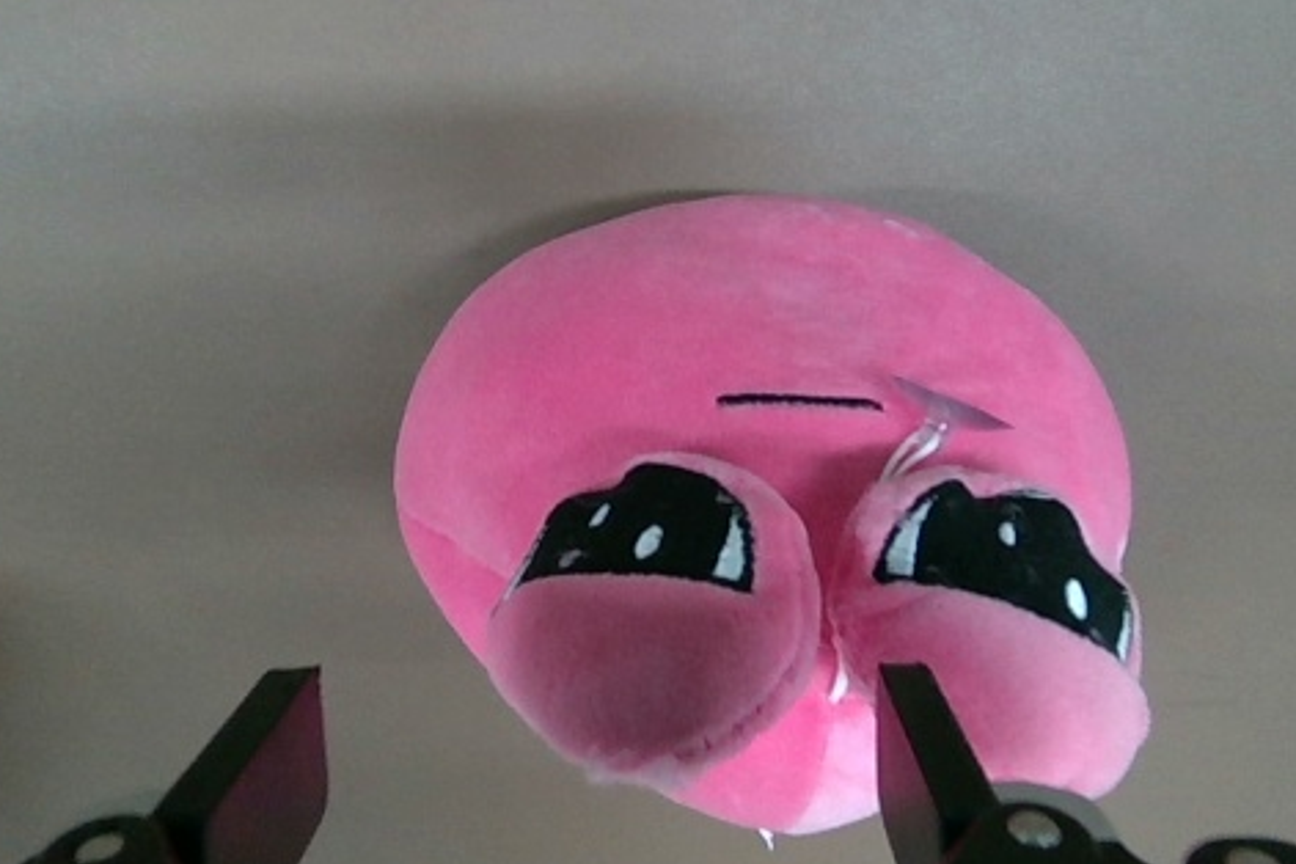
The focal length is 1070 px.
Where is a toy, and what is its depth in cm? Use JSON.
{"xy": [738, 452], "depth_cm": 20.7}
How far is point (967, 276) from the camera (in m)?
0.260
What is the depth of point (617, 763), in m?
0.160
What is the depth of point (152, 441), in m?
0.362
